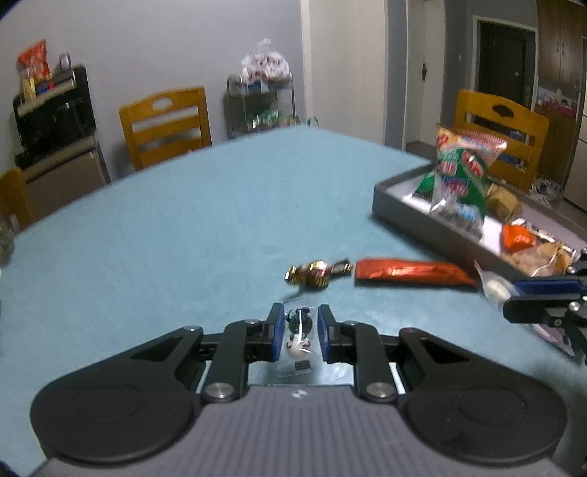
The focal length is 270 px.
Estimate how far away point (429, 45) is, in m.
2.321
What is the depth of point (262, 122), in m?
1.373
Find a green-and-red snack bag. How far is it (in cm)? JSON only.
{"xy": [462, 165], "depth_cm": 28.8}
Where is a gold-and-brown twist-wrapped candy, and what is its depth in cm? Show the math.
Position in the image: (316, 273)
Edge pixels: (318, 260), (319, 290)
Size in the image = √((319 - 318)² + (290 - 260)²) = 30 px
Physical size ≈ 2.7 cm
Depth = focal length × physical size / size in the image = 270 × 2.7 / 30 = 24.3 cm
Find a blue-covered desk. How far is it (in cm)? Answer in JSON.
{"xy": [183, 228], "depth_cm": 32.8}
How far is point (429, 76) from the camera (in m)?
2.565
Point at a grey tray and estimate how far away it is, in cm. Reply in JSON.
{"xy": [411, 217], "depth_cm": 27.3}
